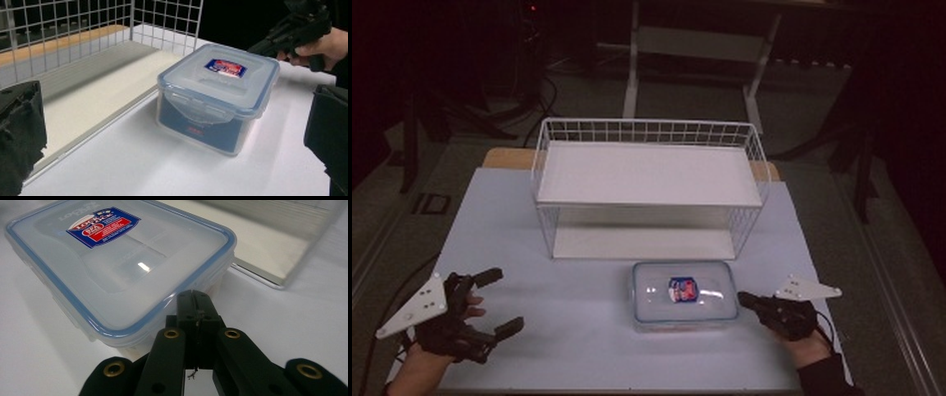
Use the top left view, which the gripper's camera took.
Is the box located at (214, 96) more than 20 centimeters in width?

no

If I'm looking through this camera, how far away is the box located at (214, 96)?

The box located at (214, 96) has a depth from the camera of 300 millimeters.

